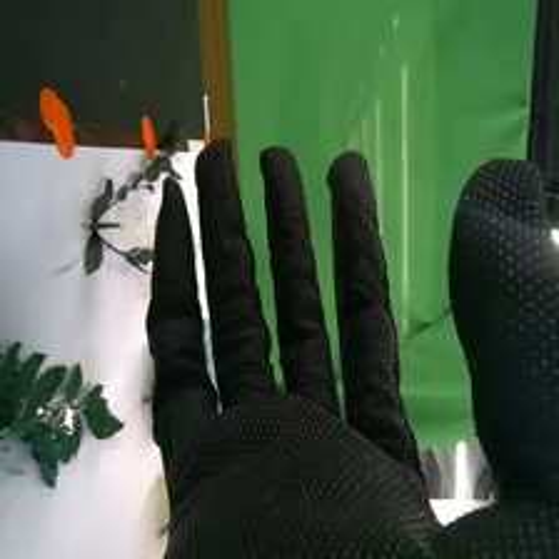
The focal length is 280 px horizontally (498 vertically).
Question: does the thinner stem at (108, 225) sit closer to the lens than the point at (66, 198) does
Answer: nope

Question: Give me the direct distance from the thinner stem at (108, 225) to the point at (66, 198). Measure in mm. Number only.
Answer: 30

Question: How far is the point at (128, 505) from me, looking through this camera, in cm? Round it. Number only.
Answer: 20

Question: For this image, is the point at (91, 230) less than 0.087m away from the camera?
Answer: nope

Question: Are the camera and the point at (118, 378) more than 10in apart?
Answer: nope

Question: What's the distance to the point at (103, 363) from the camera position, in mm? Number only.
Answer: 184

